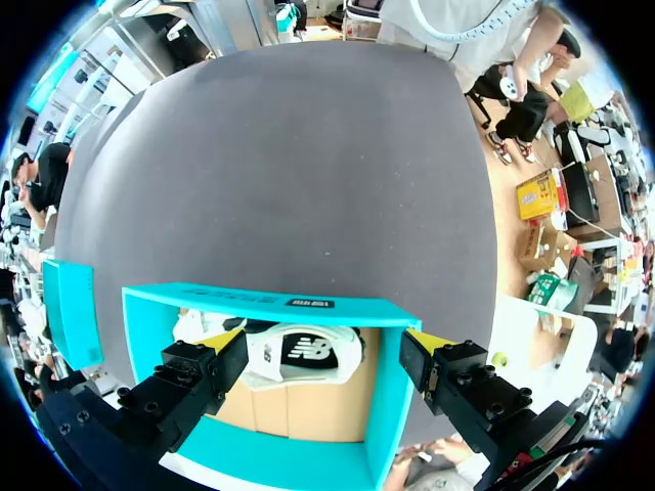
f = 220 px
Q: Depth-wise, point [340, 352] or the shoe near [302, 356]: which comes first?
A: Point [340, 352]
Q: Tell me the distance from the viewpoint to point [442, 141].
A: 34.1 cm
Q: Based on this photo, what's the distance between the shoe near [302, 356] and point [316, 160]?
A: 30.6 cm
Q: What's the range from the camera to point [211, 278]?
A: 33.3 cm
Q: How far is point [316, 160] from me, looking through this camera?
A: 34.4 cm
